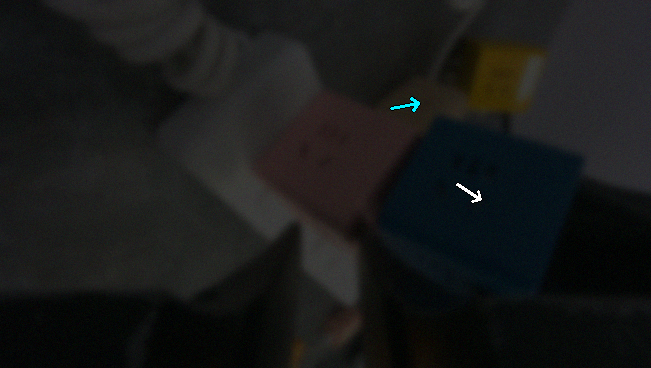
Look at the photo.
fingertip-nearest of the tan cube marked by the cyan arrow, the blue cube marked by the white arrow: the blue cube
